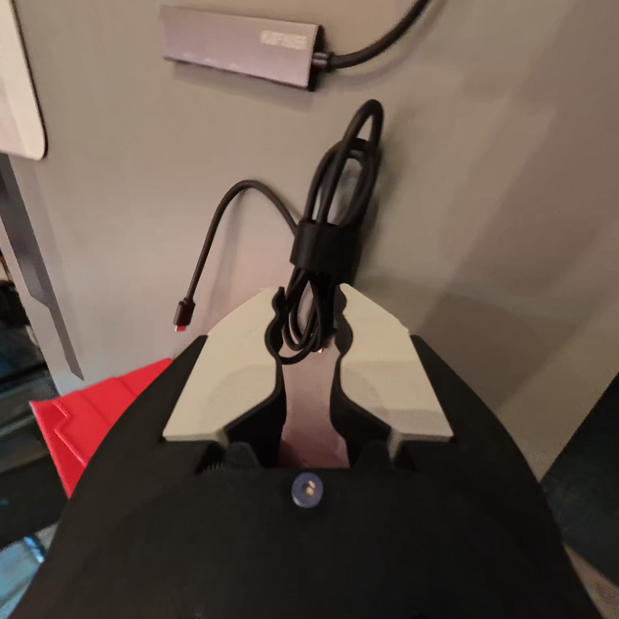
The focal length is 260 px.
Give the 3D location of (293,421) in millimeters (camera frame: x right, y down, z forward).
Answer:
(-13, 91, 212)

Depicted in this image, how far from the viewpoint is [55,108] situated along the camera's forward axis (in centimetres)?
23.5

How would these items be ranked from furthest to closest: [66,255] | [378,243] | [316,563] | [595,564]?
1. [66,255]
2. [595,564]
3. [378,243]
4. [316,563]

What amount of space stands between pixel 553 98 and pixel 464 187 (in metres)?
0.034

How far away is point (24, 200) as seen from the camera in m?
0.336

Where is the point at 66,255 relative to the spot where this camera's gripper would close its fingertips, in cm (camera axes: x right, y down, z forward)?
(-30.6, -5.7, 18.4)

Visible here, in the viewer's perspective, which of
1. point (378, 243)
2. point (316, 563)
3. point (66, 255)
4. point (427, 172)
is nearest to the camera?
point (316, 563)

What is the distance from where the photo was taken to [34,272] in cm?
40.6

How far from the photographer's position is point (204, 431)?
0.063 metres

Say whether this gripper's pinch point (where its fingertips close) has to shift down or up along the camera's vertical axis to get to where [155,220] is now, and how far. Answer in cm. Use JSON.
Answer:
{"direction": "up", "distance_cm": 6.4}

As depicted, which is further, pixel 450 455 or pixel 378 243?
pixel 378 243

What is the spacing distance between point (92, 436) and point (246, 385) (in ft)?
0.609

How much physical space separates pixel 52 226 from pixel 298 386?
368 mm

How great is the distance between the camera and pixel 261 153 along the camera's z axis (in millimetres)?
149

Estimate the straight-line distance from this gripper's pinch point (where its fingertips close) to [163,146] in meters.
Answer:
0.154

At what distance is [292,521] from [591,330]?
13.1cm

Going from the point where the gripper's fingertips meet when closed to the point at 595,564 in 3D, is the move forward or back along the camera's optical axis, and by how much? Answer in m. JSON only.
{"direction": "forward", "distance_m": 0.027}

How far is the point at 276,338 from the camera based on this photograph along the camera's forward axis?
0.099 meters

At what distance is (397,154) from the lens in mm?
116

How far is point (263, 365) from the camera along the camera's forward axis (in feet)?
0.265

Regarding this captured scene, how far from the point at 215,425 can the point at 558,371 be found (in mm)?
139

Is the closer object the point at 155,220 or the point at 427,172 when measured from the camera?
the point at 427,172

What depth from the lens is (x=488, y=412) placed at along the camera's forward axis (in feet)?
0.219

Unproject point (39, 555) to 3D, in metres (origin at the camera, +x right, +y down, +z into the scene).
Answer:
(-3.553, 3.231, 3.413)

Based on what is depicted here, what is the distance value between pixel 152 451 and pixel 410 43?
162 millimetres

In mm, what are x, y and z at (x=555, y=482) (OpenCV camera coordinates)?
(158, 111, 166)

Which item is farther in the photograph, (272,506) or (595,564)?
(595,564)
